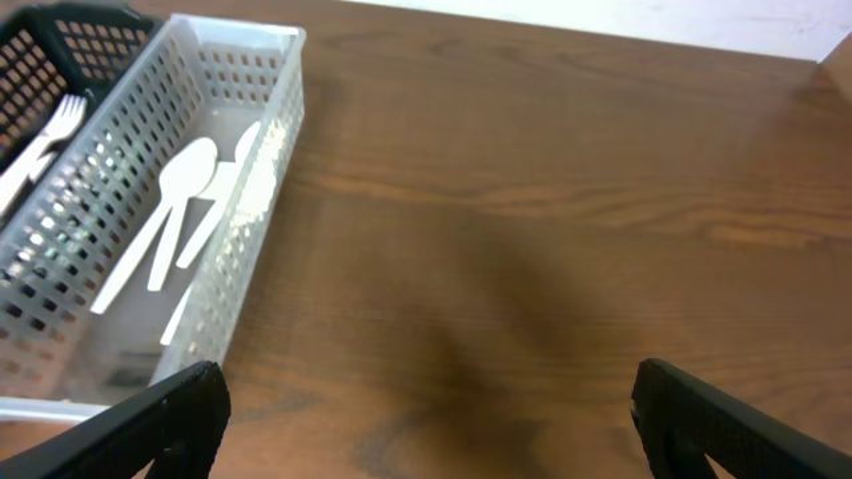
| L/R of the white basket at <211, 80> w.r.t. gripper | left |
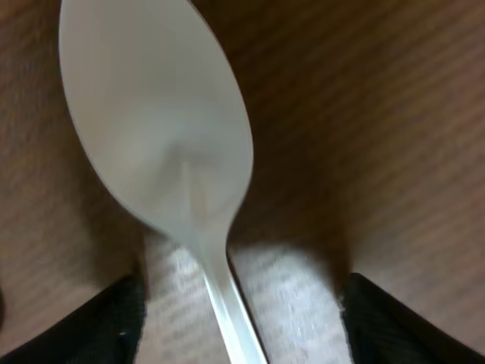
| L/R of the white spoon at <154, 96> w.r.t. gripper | left |
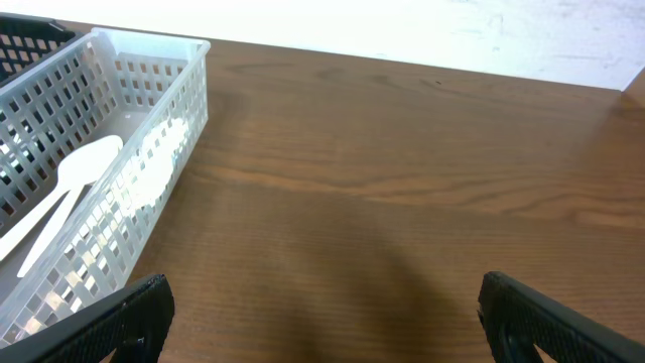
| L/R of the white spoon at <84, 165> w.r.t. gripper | left |
